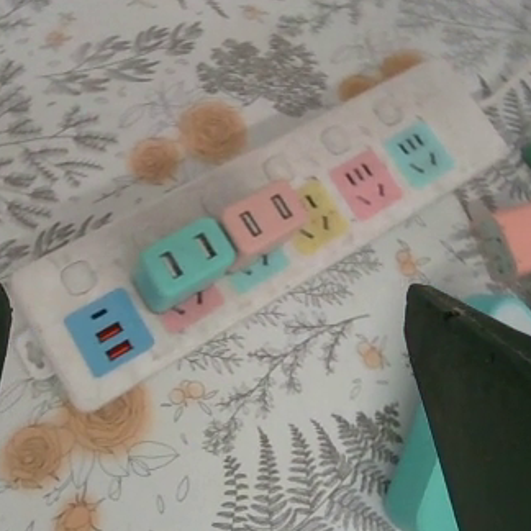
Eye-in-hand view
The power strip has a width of 8 cm.
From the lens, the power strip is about 39 cm away.
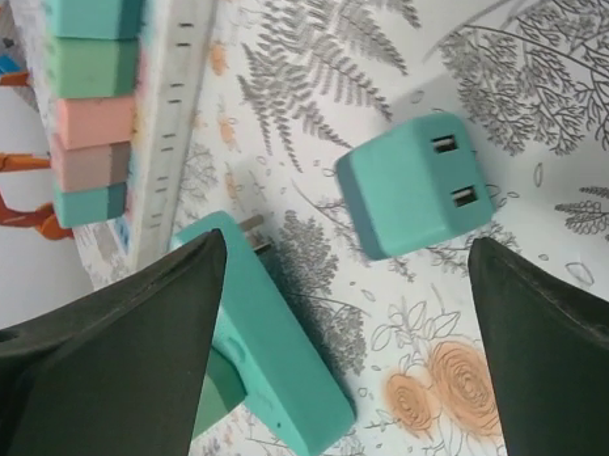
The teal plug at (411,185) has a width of 5 cm.
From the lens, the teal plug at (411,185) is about 16 cm away.
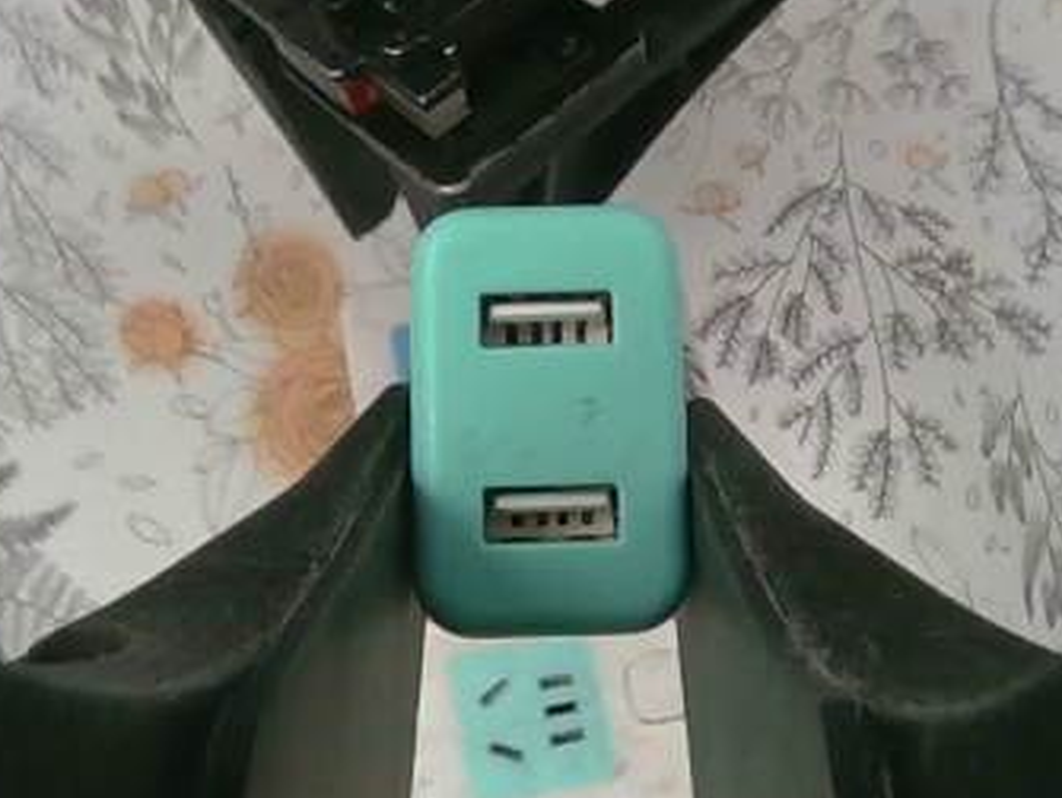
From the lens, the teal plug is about 12 cm away.
